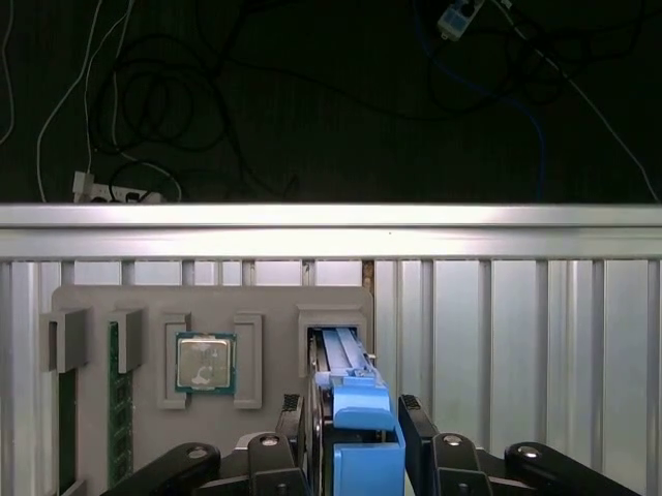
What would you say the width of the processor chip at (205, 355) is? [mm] 34 millimetres
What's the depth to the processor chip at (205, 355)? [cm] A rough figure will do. 25 centimetres
